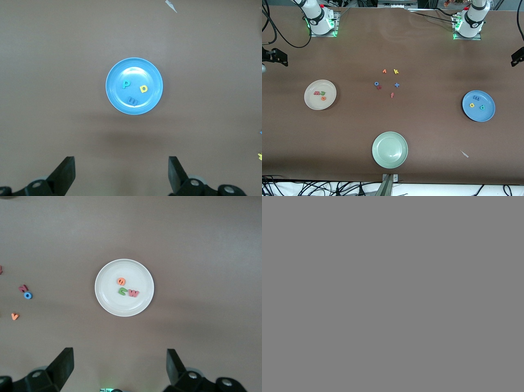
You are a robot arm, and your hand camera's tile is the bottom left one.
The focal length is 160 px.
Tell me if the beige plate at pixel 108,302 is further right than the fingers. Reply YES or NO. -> NO.
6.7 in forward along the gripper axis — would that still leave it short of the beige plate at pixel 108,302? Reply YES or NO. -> YES.
